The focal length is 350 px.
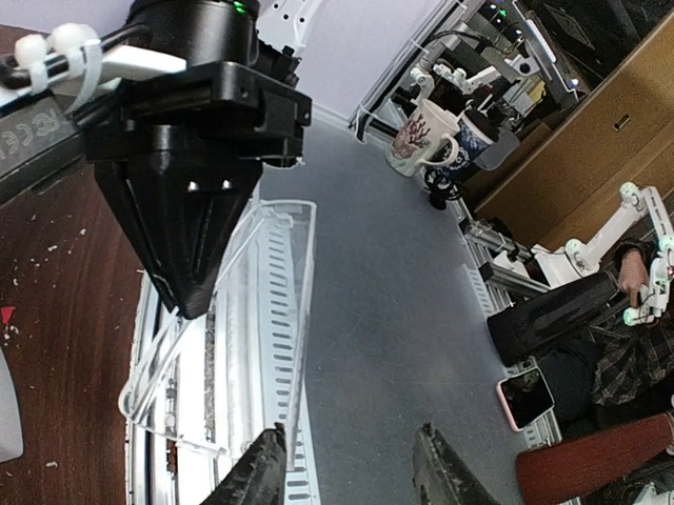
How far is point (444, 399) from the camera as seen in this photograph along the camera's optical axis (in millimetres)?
379

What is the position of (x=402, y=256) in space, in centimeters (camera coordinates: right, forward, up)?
(8.0, 50.3, 1.0)

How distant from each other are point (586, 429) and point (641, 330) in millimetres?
302

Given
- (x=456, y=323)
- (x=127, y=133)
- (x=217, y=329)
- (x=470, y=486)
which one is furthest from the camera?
(x=456, y=323)

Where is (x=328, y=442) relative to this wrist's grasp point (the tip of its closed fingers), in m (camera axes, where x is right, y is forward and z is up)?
(-0.017, 0.181, -0.100)

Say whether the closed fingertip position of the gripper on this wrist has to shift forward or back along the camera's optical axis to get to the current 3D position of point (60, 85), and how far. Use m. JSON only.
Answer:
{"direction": "back", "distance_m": 0.027}

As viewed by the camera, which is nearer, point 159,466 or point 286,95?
point 286,95

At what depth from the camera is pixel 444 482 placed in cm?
6.3

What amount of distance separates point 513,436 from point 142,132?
50.0 centimetres

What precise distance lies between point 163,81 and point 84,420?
0.223 m

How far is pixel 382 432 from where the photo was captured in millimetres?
308

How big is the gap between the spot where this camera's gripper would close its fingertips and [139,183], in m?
0.113

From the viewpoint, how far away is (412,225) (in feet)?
1.876

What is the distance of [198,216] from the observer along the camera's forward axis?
15.4 centimetres

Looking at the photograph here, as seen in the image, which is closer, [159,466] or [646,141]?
[159,466]

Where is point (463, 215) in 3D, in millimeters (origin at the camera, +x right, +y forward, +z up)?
(253, 734, 104)

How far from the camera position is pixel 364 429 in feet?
0.986

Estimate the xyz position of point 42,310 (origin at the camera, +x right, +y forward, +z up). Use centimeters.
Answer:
(-23.4, 20.1, -3.7)

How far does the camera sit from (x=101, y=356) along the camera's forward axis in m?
0.214

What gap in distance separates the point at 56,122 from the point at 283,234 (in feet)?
1.074

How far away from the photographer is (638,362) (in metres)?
0.669

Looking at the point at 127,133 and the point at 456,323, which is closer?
the point at 127,133

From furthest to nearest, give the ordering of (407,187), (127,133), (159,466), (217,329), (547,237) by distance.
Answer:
(547,237)
(407,187)
(217,329)
(159,466)
(127,133)

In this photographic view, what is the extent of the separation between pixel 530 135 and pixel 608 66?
290.2cm

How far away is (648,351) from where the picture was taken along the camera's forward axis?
2.145ft

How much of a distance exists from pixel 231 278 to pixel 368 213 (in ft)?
0.851

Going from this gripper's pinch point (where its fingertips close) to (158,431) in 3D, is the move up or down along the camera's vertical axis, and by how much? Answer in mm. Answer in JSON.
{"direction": "down", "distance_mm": 68}
